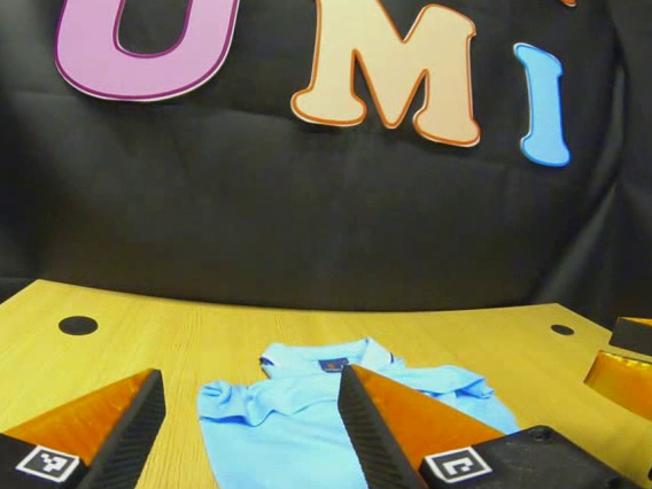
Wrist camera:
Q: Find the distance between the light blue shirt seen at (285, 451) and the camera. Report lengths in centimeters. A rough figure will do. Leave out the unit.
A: 27
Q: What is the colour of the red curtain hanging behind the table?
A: Black
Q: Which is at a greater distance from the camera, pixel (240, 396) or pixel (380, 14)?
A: pixel (380, 14)
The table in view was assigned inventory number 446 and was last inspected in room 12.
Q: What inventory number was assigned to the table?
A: The table was assigned inventory number 446.
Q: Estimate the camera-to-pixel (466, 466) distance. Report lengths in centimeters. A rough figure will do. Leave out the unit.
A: 8
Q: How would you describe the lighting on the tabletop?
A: Bright and fairly even
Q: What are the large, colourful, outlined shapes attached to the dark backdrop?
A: Cut-out letters
